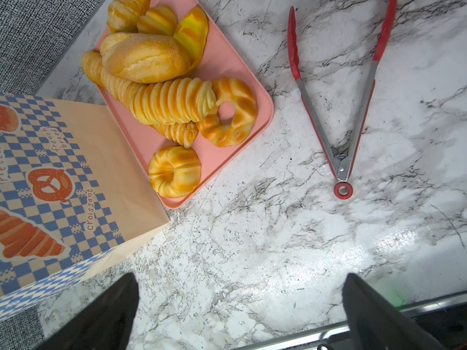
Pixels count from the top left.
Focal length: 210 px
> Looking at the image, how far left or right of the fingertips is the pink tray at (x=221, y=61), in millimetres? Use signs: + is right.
-29
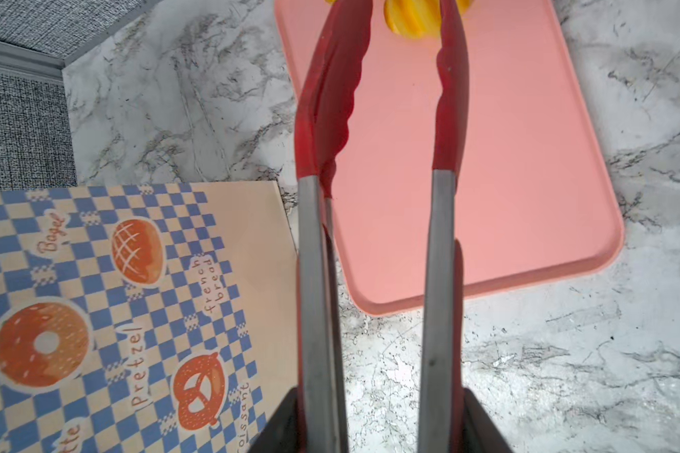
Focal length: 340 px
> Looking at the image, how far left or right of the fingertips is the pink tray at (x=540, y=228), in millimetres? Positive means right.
+144
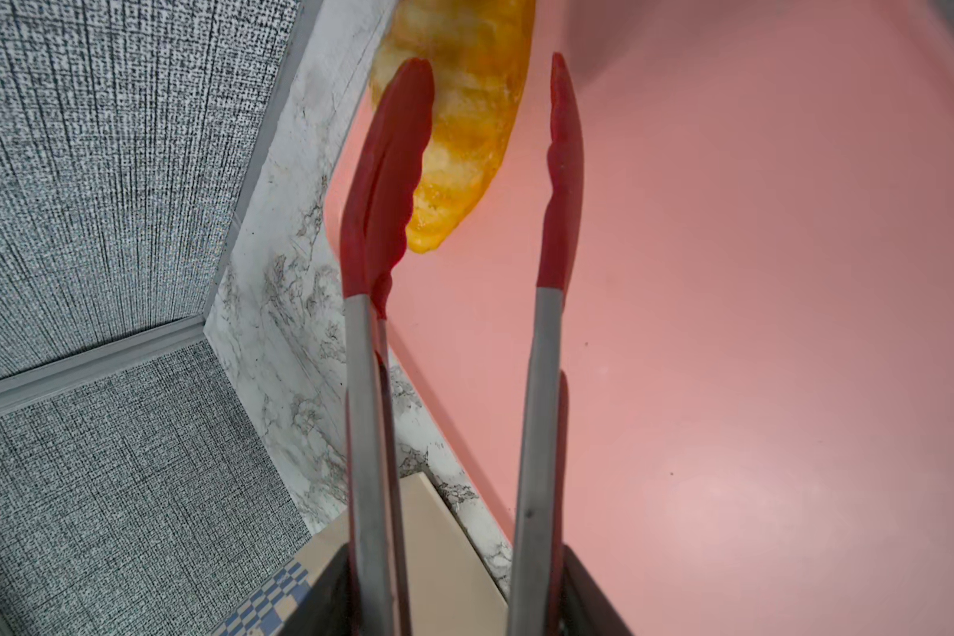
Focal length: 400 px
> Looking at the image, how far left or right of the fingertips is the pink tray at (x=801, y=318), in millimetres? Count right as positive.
+121
